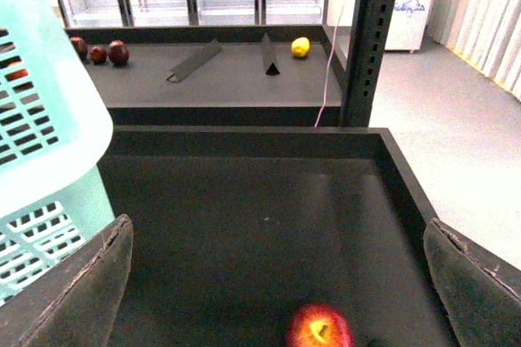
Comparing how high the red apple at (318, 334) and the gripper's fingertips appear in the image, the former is lower.
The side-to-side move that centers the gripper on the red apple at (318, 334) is 0.07 metres to the right.
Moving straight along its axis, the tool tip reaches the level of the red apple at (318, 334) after 0.18 metres.
